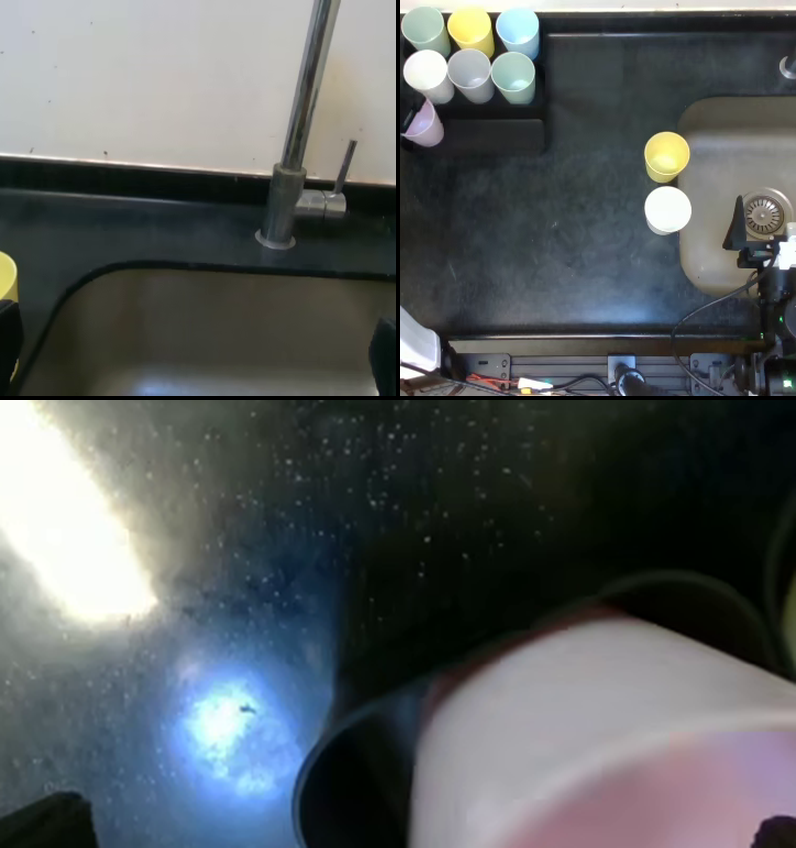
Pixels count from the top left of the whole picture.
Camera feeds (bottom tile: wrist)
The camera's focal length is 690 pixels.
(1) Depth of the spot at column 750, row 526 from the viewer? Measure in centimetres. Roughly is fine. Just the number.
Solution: 17
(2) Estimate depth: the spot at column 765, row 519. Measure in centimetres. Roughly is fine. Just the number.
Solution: 17
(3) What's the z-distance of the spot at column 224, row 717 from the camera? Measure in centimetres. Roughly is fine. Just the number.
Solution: 16
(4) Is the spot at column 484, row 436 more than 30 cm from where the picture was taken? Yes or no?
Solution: no
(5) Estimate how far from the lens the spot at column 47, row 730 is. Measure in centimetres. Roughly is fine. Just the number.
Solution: 15
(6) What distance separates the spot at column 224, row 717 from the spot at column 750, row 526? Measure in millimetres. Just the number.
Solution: 133
